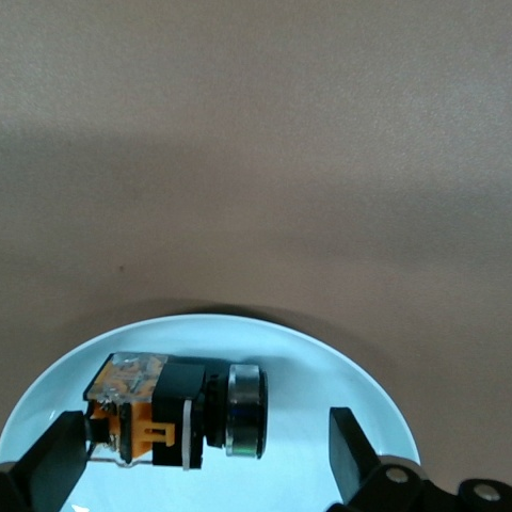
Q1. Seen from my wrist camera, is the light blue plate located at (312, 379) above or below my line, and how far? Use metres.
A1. 0.010 meters up

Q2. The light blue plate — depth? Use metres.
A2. 0.177 meters

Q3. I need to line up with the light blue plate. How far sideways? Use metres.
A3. 0.043 meters to the right

